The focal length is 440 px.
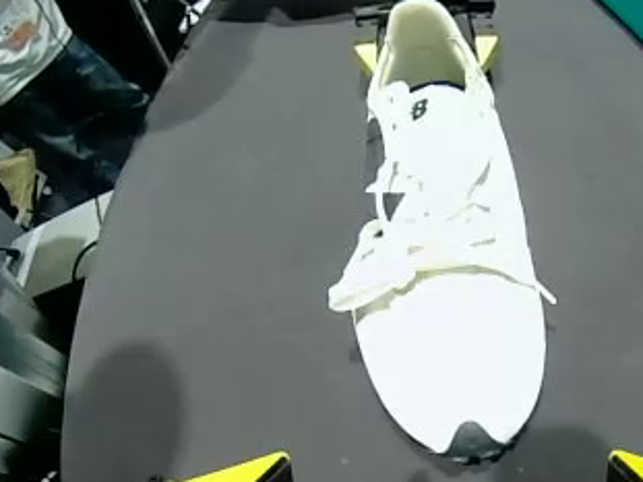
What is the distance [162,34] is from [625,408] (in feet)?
7.483

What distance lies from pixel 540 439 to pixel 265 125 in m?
0.370

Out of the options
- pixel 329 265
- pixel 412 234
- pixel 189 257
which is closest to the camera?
pixel 412 234

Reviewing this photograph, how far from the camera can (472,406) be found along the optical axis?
0.175 m

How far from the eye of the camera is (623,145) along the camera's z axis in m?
0.293

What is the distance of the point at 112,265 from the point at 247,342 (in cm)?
19.0

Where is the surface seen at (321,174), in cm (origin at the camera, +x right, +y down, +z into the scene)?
(-0.1, -5.5, 36.4)

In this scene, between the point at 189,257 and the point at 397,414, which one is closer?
the point at 397,414

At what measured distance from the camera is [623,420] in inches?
7.18

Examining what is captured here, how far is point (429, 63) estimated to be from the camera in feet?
0.933

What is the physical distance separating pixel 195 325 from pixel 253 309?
0.163 ft

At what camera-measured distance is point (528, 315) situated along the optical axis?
0.614ft

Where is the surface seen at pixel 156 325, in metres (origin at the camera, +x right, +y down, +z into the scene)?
(-0.135, 0.061, 0.330)

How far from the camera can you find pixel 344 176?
354 mm

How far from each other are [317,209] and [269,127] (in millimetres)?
136

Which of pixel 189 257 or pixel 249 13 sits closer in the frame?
pixel 189 257

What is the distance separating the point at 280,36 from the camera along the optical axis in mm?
563

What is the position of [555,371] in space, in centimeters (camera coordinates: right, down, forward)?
(13.0, 7.3, 21.4)

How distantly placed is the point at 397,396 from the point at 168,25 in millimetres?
2228

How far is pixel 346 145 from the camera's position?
377 mm

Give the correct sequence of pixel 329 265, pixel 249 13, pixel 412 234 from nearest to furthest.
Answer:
pixel 412 234
pixel 329 265
pixel 249 13

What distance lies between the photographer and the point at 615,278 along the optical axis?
23.2 centimetres

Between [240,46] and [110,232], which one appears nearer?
[110,232]
